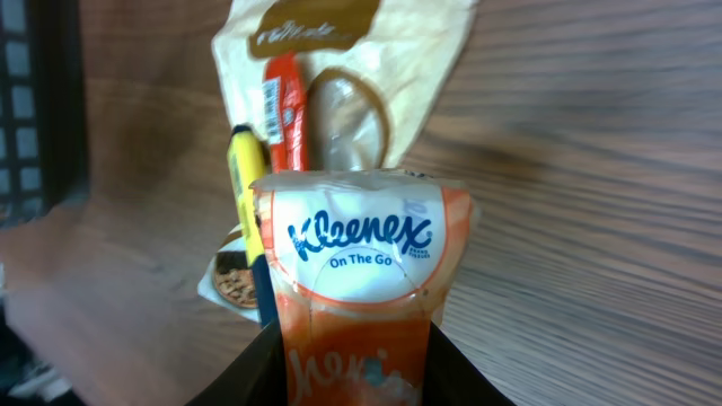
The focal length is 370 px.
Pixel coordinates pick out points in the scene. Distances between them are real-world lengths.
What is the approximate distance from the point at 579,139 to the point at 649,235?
0.153ft

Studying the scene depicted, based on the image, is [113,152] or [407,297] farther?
[113,152]

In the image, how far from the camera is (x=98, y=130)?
364mm

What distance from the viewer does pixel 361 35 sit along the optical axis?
17.0cm

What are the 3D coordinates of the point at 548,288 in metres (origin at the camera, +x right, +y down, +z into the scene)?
(0.088, 0.040, 0.167)

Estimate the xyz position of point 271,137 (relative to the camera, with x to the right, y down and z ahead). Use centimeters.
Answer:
(-4.5, -3.3, 19.0)

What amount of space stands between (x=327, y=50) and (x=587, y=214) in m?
0.136

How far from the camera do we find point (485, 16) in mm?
164

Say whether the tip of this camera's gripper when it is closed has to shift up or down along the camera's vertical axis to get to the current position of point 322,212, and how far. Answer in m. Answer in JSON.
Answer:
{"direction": "up", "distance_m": 0.033}

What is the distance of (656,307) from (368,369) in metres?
0.137

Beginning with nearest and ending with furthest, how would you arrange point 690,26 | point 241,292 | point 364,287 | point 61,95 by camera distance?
point 364,287 → point 690,26 → point 241,292 → point 61,95

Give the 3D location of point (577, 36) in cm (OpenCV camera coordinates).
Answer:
(8.9, -6.7, 14.7)

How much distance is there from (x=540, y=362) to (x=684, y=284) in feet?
0.223

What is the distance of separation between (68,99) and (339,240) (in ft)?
1.332

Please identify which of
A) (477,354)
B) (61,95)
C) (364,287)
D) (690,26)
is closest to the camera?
(364,287)

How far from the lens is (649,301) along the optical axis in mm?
148

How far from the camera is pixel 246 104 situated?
21.0cm

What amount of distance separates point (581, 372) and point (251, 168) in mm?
192

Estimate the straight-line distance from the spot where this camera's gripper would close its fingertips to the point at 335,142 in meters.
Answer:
0.108

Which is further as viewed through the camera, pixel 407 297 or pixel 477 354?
pixel 477 354

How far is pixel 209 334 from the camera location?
31.7 cm

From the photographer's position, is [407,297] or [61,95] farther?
[61,95]

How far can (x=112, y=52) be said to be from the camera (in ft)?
1.085

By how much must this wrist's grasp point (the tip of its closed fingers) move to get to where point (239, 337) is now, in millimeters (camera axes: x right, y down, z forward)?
(-95, 75, 200)

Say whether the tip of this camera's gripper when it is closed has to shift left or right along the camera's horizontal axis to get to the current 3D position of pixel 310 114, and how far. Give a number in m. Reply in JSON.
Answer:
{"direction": "left", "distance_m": 0.023}

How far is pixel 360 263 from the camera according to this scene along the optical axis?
0.253ft

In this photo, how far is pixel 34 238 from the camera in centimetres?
50.9
